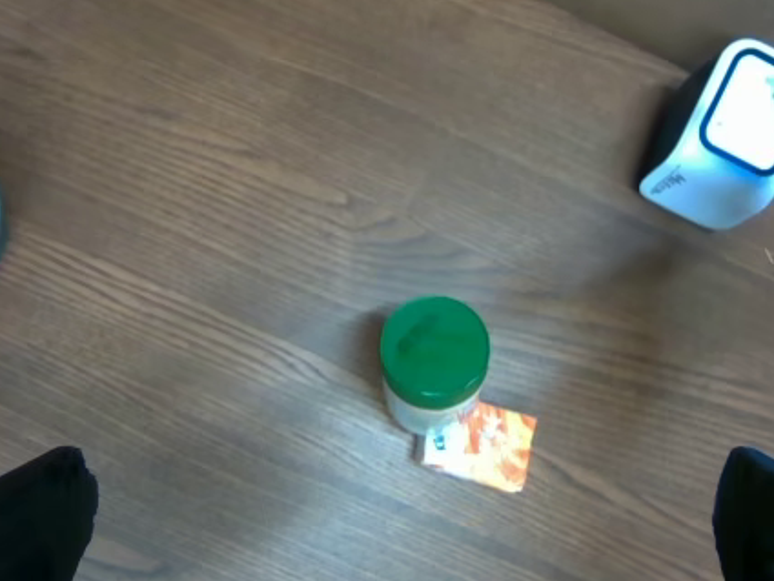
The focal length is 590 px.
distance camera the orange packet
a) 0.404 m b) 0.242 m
a)
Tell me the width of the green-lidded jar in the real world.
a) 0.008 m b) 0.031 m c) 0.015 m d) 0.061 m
d)
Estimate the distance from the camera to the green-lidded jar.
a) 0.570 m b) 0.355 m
b)
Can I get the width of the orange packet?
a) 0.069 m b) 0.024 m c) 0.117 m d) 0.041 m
a)
